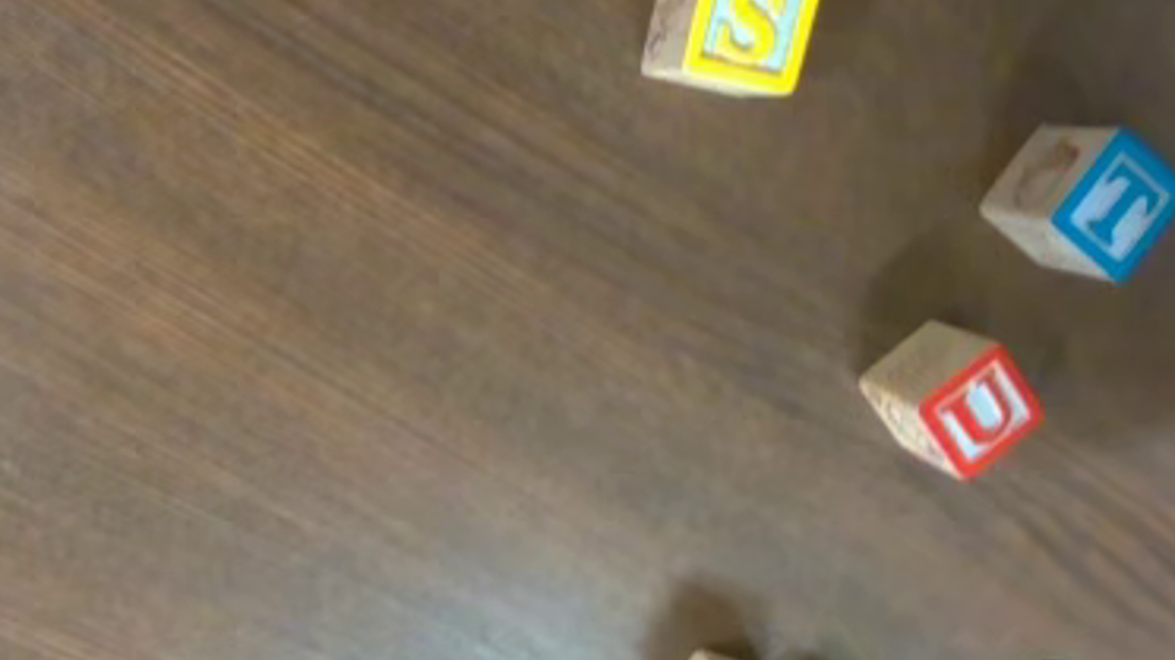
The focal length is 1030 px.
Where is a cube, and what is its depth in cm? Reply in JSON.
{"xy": [1088, 194], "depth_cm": 27.3}
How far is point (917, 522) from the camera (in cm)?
32.9
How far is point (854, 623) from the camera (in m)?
0.336
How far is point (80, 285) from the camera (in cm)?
27.1
